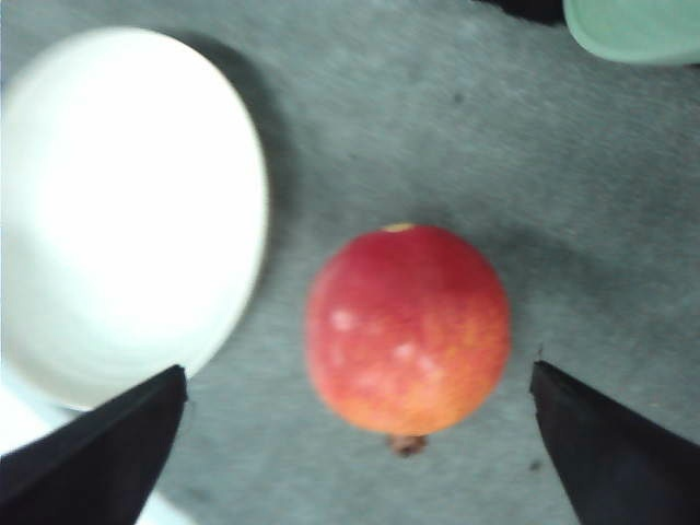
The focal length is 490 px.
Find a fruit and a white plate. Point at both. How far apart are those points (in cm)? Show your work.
Fruit: at (409, 336), depth ~ 15.9 cm
White plate: at (135, 179), depth ~ 28.1 cm
Gap in the image plane ~ 15.9 cm
Depth gap = 28.1 - 15.9 = 12.2 cm
Straight-line distance = sqrt(gap in the image plane**2 + depth gap**2) = sqrt(15.9**2 + 12.2**2) = 20.0 cm
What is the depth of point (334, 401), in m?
0.176
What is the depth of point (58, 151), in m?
0.296
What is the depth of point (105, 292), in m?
0.284
